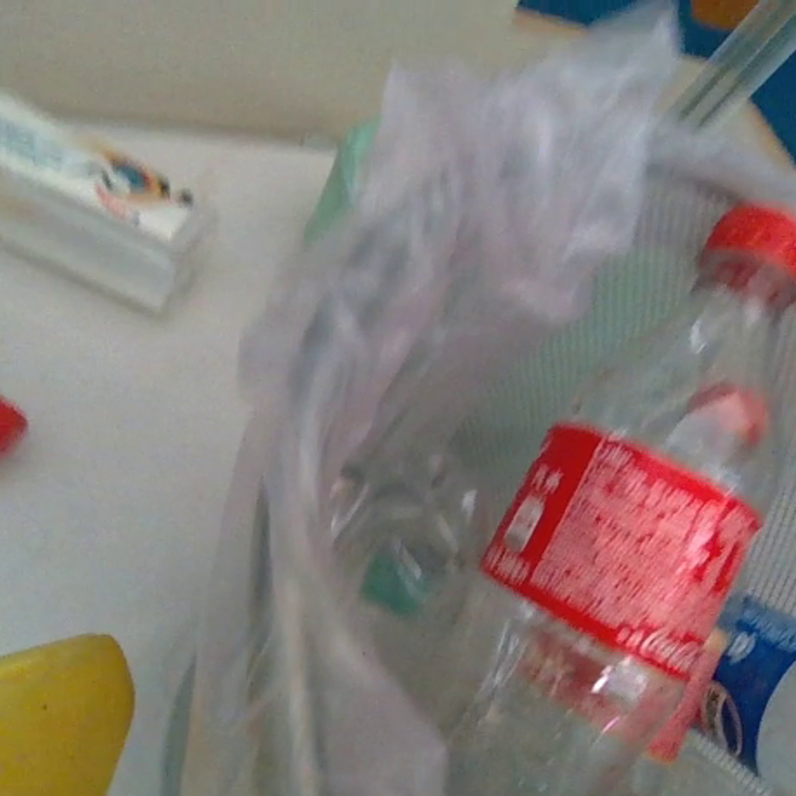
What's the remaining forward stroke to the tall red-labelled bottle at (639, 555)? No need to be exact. Roughly 6 cm.
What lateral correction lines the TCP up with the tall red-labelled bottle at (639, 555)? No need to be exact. Right: 4 cm.
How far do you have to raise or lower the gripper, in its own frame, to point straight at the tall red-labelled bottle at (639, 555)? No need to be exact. Down: 3 cm.
